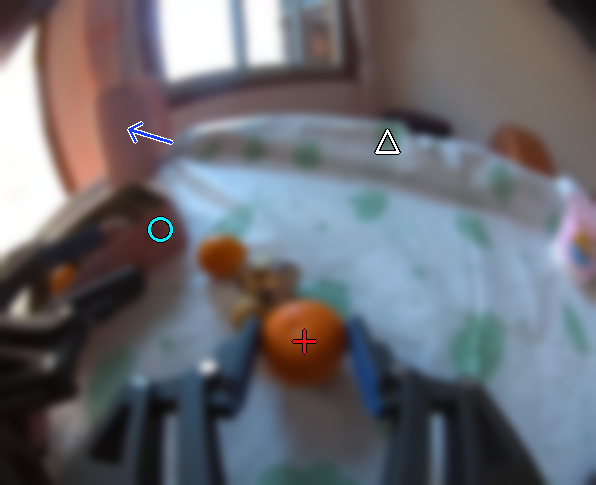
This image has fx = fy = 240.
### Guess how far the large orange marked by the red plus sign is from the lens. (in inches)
I'd say 3.9in.

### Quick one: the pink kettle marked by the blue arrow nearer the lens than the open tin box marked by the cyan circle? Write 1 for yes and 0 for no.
0

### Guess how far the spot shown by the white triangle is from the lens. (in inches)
I'd estimate 11.8in.

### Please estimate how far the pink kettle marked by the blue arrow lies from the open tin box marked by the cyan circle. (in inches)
They're about 12.4in apart.

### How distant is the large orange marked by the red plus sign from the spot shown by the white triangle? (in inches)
Estimated: 11.9in.

